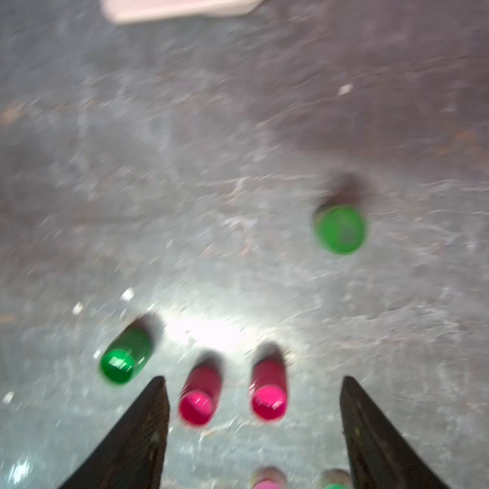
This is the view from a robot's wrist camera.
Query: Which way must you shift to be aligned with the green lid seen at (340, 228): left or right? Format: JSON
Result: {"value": "right"}
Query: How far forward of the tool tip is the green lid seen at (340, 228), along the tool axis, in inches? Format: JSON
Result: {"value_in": 4}
